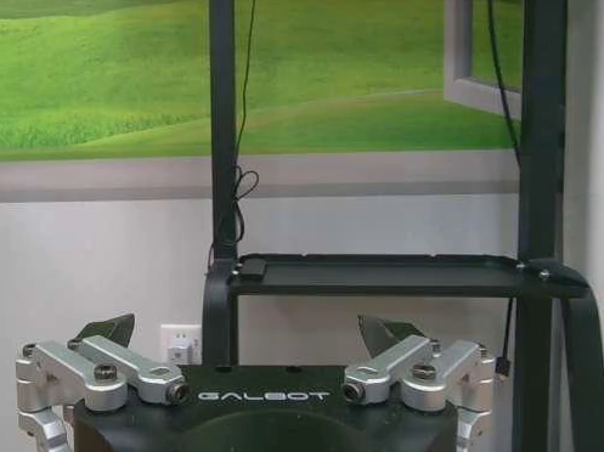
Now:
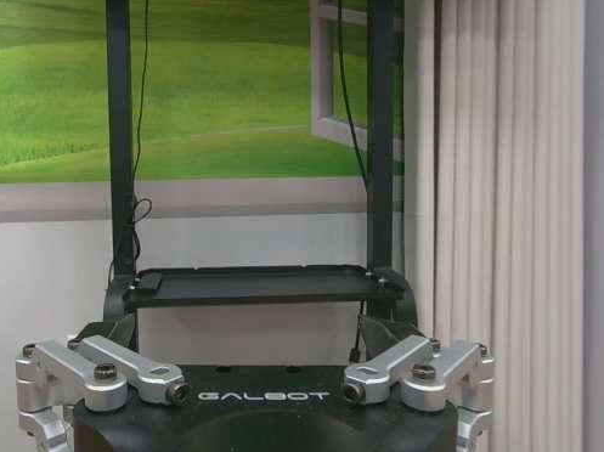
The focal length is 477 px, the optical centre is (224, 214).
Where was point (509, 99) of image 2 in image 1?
out of view
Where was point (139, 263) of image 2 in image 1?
[240, 246]
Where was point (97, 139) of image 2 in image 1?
[195, 109]
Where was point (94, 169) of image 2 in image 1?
[192, 142]
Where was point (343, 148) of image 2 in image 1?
[485, 116]
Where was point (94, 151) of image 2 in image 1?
[192, 122]
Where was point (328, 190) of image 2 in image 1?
[464, 166]
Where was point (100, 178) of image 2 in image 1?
[199, 152]
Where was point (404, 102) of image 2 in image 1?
[570, 54]
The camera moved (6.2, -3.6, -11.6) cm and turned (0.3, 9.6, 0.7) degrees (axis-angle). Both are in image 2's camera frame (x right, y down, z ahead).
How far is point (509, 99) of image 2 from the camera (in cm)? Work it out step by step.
Match in image 1: out of view, so can't triangulate
Depth ~ 95.1 cm
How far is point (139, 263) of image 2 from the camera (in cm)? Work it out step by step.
Match in image 1: (240, 246)
Lens distortion: small
Without the rotation = (240, 246) rotated by (-0.3, -9.6, -0.7) degrees = (160, 249)
Parallax in x = 160 - 139 = 21 px
Pixels from centre = 160 - 224 = -64 px
Depth = (focal length * move right - pixels from centre * move ahead) / parallax = (477 * 6.2 - (-64) * (-11.6)) / 21 = (2957.4 - 742.4) / 21 = 2215 / 21 = 105.5 cm
